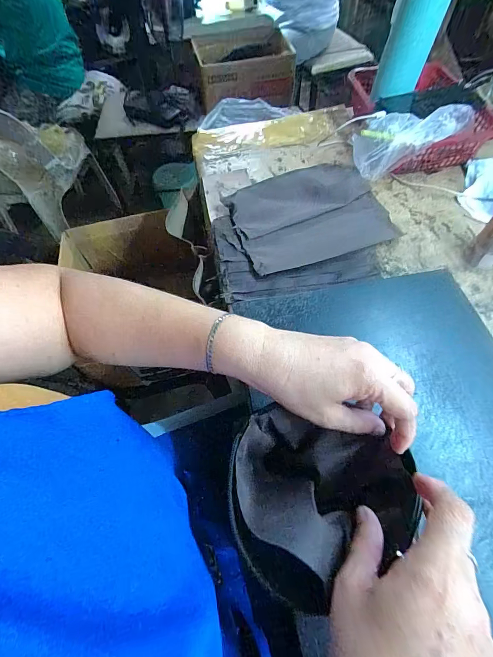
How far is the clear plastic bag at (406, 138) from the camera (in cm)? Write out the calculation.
Endpoints: (355, 167), (469, 105)
True size ≈ 20.5 cm
Size in the image = √((469 - 355)² + (167 - 105)²) = 130 px
Focal length ≈ 330 px
Distance from the camera = focal length × true size / size in the image = 330 × 20.5 / 130 = 52.0 cm
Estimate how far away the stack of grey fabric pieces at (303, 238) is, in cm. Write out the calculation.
Endpoints: (216, 266), (398, 229)
True size ≈ 28.6 cm
Size in the image = √((398 - 216)² + (266 - 229)²) = 186 px
Distance from the camera = focal length × true size / size in the image = 330 × 28.6 / 186 = 50.7 cm
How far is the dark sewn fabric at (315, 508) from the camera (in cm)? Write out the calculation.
Endpoints: (311, 423), (311, 616)
True size ≈ 14.2 cm
Size in the image = 616 - 423 = 193 px
Distance from the camera = focal length × true size / size in the image = 330 × 14.2 / 193 = 24.3 cm
